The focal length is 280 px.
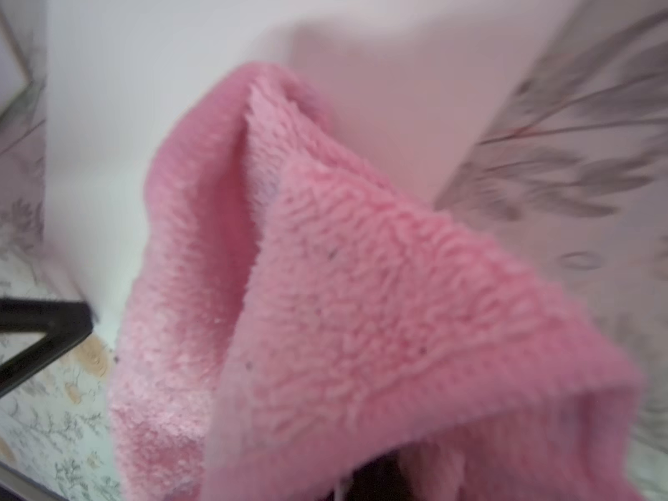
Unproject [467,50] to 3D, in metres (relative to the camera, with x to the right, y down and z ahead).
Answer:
(0.030, -0.042, 0.063)

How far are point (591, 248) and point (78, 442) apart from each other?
11.16 inches

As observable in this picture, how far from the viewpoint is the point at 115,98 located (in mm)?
95

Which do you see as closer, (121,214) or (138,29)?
(138,29)

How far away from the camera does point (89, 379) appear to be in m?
0.16

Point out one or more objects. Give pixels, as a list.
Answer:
- fluffy pink cloth [336,282]

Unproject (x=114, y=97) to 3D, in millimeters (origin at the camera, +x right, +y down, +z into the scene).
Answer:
(-73, -47, 95)

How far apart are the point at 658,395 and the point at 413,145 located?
90mm

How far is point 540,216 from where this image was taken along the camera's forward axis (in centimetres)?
6.9

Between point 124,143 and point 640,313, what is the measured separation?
16.1cm

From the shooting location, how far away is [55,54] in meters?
0.10

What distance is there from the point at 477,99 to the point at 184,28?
8.1cm

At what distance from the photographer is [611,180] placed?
0.06 metres

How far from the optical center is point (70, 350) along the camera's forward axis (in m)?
0.14

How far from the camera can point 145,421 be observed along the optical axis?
0.10 meters

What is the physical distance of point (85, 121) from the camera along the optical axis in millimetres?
102

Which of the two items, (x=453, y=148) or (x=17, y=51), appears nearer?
(x=453, y=148)
